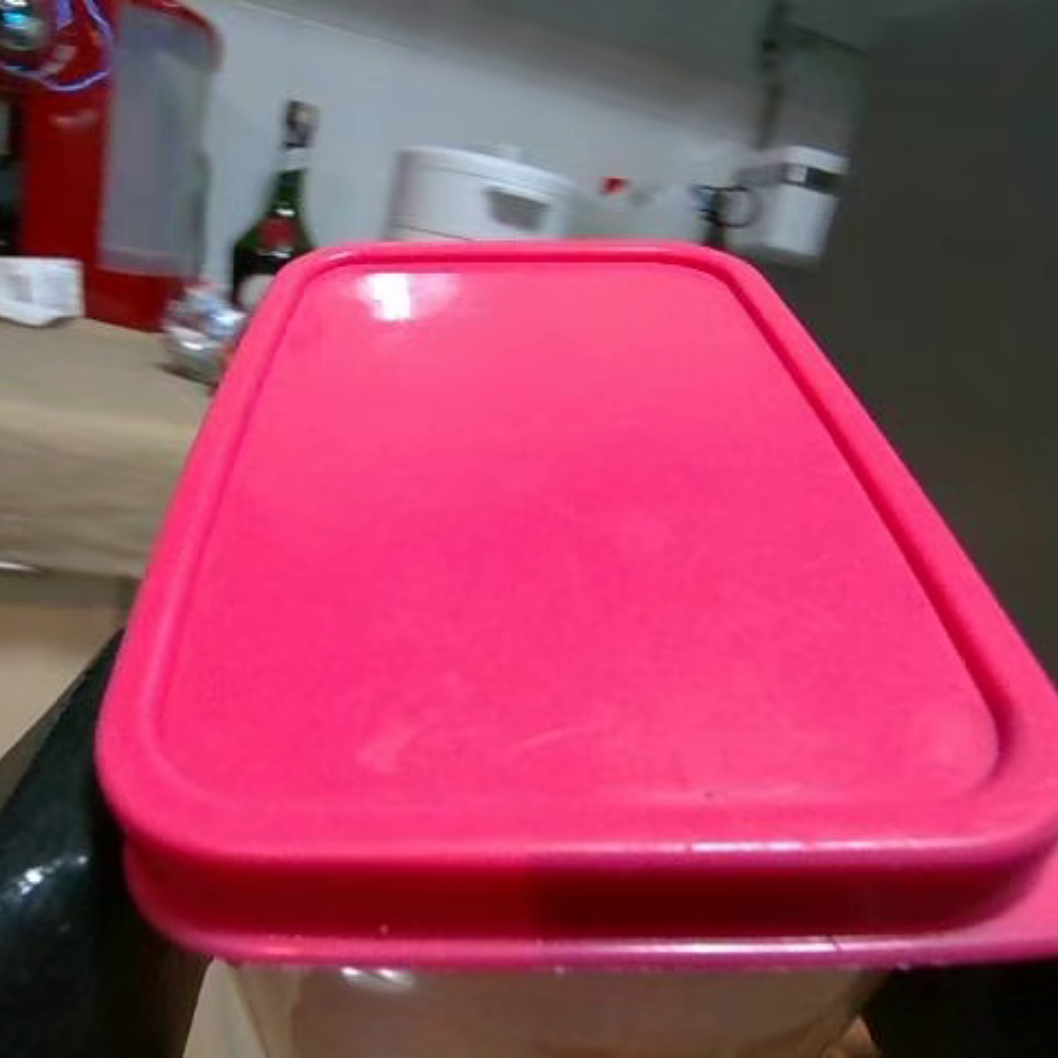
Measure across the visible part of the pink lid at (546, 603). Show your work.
Physical size ≈ 5.9 cm
Opposite edges: (137, 603), (997, 603)
Apparent size = 997 - 137 = 860 px
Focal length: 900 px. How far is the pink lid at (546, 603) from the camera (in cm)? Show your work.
Distance from the camera = focal length × physical size / apparent size = 900 × 5.9 / 860 = 6.2 cm
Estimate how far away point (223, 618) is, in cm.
6.2
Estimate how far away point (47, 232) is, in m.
0.77
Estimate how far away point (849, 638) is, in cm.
6.1
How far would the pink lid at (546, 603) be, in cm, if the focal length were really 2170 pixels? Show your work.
Distance from the camera = focal length × physical size / apparent size = 2170 × 5.9 / 860 = 14.9 cm
